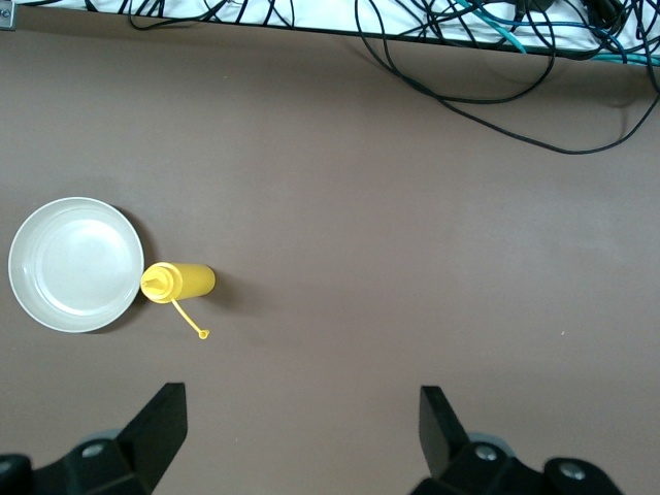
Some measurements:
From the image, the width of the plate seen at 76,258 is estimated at 19.5 centimeters.
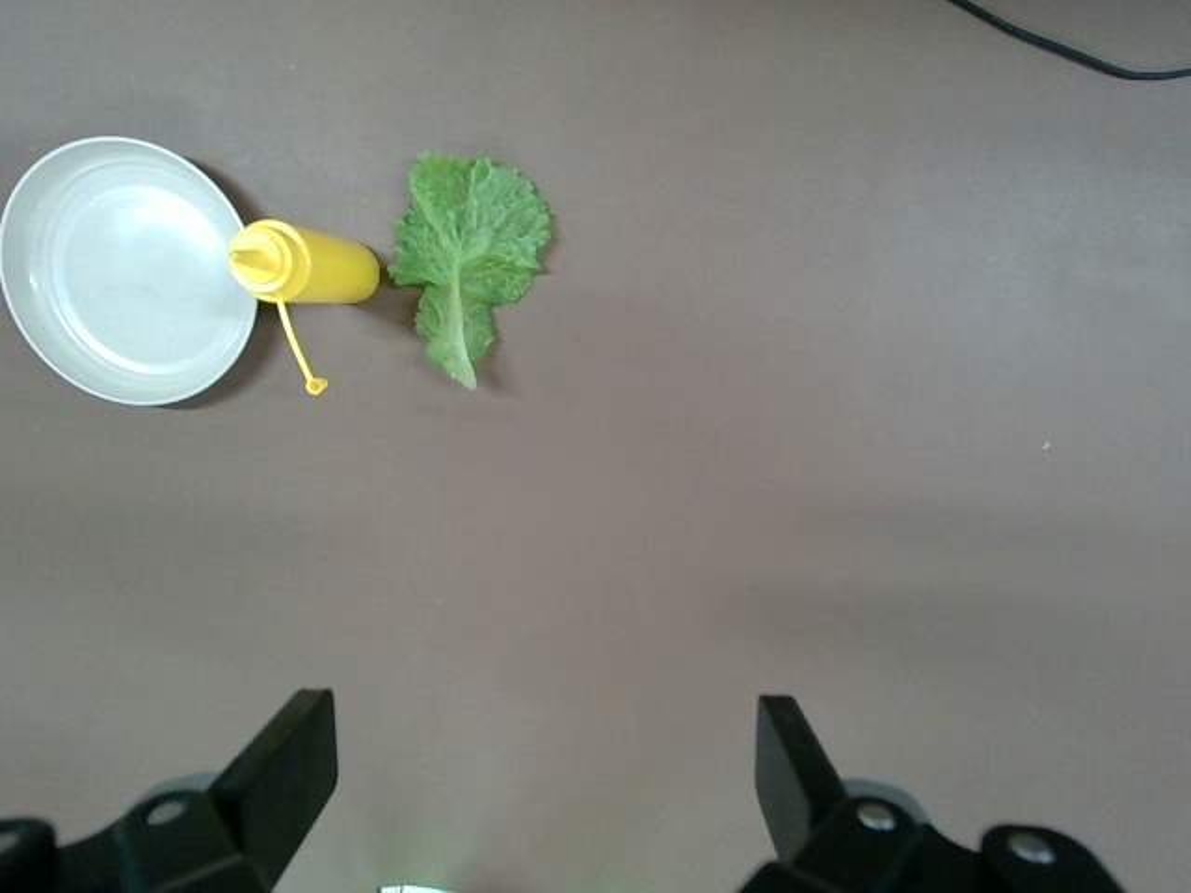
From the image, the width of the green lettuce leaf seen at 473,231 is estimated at 10.6 centimeters.
